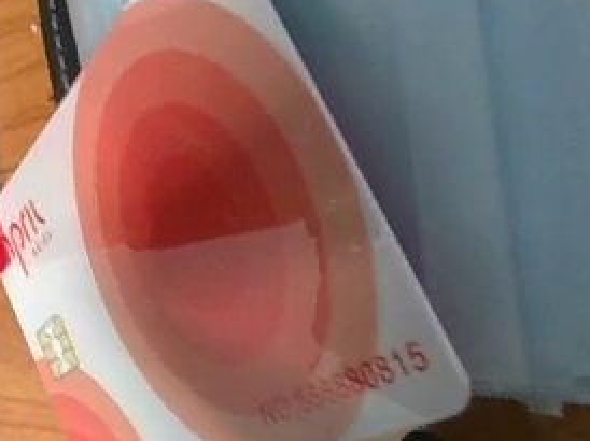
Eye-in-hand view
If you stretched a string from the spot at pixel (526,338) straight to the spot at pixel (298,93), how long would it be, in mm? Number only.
30

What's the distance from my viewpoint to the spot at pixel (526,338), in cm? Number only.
7.8

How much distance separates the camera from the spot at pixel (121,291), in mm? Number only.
110

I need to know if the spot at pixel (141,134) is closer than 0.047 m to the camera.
No

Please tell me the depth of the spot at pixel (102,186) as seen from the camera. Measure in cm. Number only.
10.7

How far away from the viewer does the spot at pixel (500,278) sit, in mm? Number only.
78

